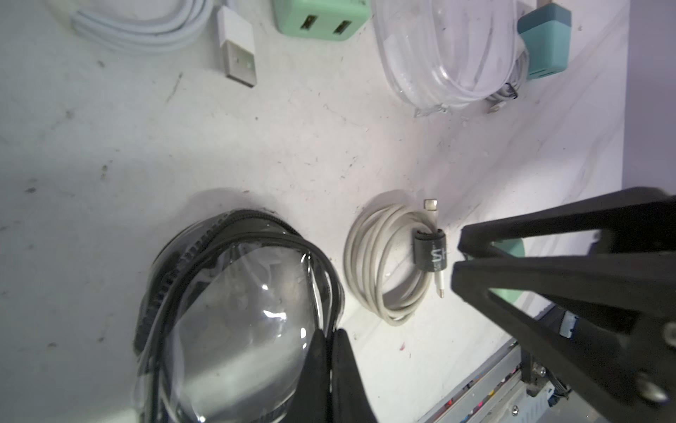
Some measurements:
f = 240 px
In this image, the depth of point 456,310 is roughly 20.1 centimeters.
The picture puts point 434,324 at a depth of 18.8 centimeters.
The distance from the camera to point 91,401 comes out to 9.2 centimeters.
